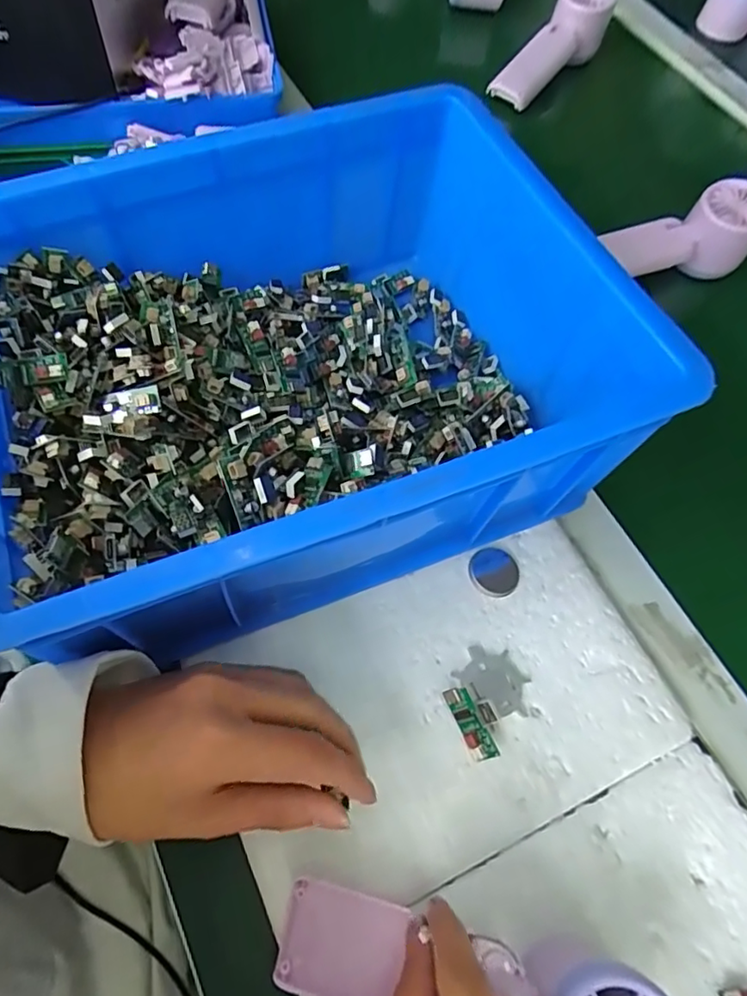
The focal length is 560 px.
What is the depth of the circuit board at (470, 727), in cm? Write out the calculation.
Endpoints: (459, 686), (494, 758)
True span ≈ 4.3 cm
Span in the image = √((494 - 459)² + (758 - 686)²) = 80 px
Depth = focal length × true span / span in the image = 560 × 4.3 / 80 = 30.1 cm
